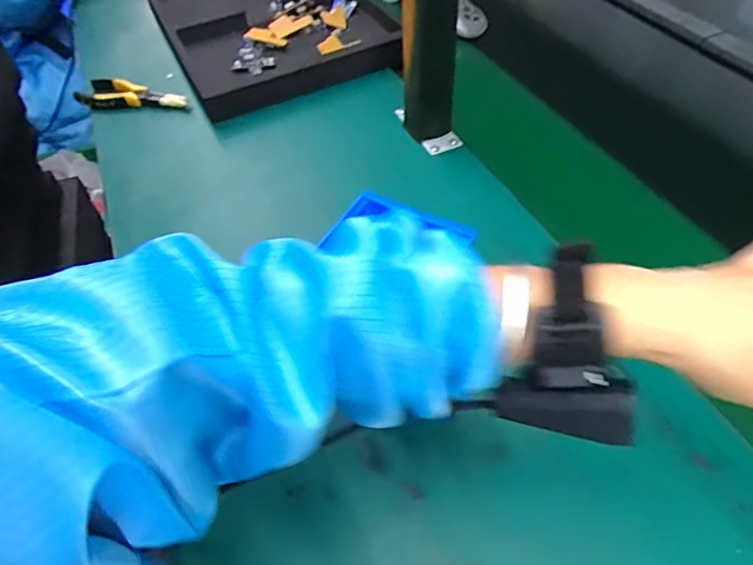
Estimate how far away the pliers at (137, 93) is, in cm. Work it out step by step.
Opposite edges: (73, 96), (184, 96)
Real size across the line of sight ≈ 14.3 cm
Apparent size = 184 − 73 = 111 px
Focal length ≈ 520 px
Distance = focal length × real size ÷ apparent size = 520 × 14.3 ÷ 111 = 67.0 cm
